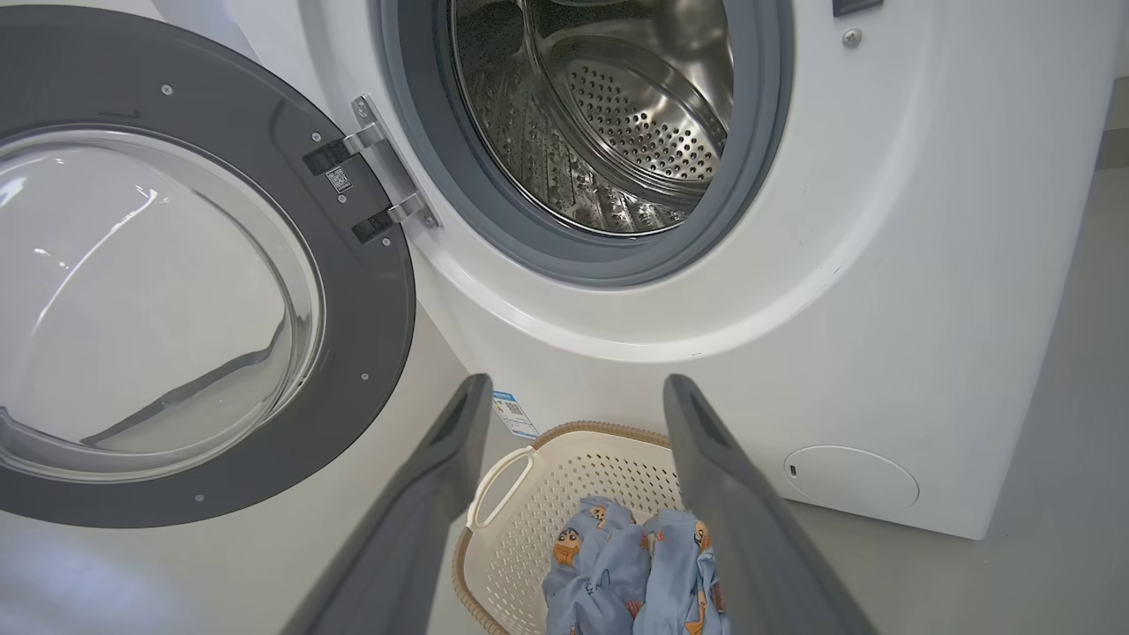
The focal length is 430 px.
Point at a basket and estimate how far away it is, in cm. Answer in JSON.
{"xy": [589, 459], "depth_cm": 49.4}
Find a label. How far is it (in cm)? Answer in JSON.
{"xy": [512, 413], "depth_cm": 61.2}
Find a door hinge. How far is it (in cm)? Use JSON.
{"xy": [339, 151], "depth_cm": 37.6}
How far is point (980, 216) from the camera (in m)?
0.196
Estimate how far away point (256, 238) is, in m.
0.347
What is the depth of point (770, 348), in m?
0.315
